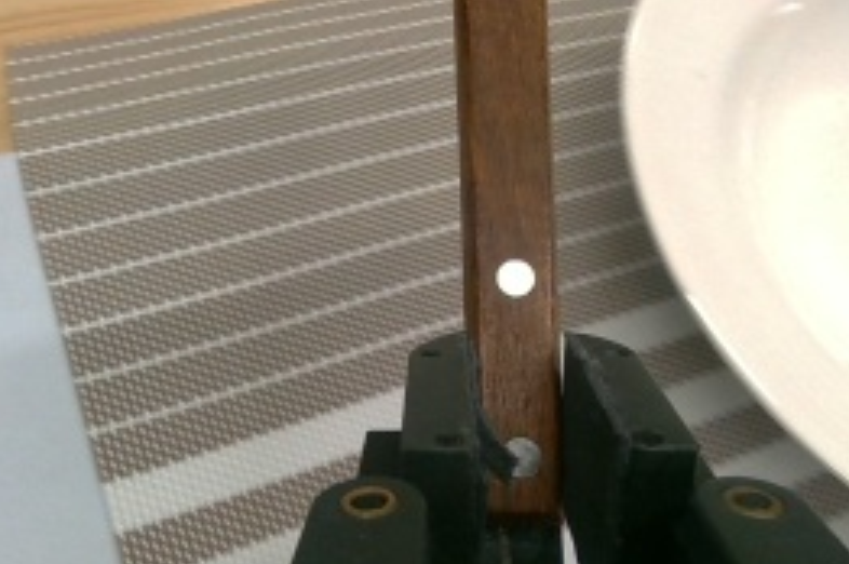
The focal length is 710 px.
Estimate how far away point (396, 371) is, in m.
0.17
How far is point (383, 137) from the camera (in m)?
0.20
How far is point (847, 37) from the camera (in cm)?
21.0
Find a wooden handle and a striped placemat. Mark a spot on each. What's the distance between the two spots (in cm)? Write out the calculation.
Wooden handle: at (510, 393), depth ≈ 9.7 cm
Striped placemat: at (234, 134), depth ≈ 19.0 cm
Offset across the image ≈ 9.6 cm
Depth offset = 19.0 − 9.7 = 9.3 cm
Straight-line distance = √(offset across the image² + depth offset²) = √(9.6² + 9.3²) = 13.4 cm
